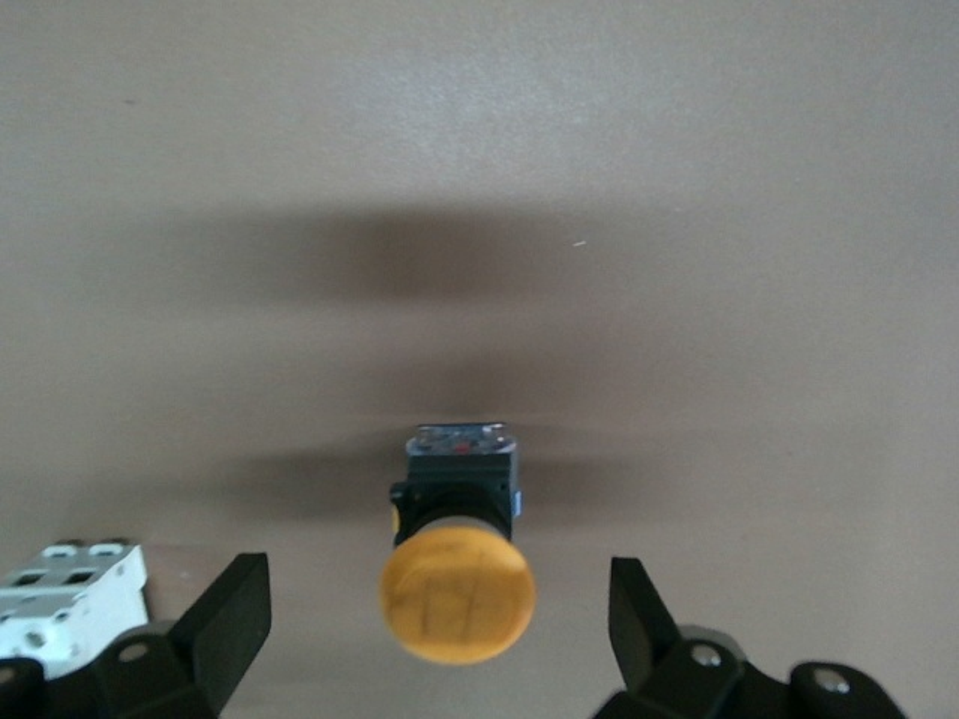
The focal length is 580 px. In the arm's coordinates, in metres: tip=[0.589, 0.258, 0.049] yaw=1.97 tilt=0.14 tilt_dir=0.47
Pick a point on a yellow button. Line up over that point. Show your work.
Yellow button: pixel (456, 596)
Spot straight below the gripper: (445, 572)
Error right in the image ≈ 0.004 m
Error up in the image ≈ 0.009 m (measured in the arm's xy plane; from this camera angle, the point appears below the landing spot)
Image right, in the arm's axes = (cos(yaw), sin(yaw)) = (cos(1.97), sin(1.97)) = (-0.389, 0.921)
Image up, in the arm's axes = (-sin(yaw), cos(yaw)) = (-0.921, -0.389)
Move = error right * image right + error up * image up = 0.004 * (-0.389, 0.921) + 0.009 * (-0.921, -0.389) = (-0.010, 0.000) m
Target = tip + move = (0.589, 0.258) + (-0.010, 0.000) = (0.579, 0.258) m
Length of the move = sqrt((-0.010)^2 + 0.000^2) = 0.010 m
Lined up before moving (within 0.02 m)? 0.010 < 0.02, so yes
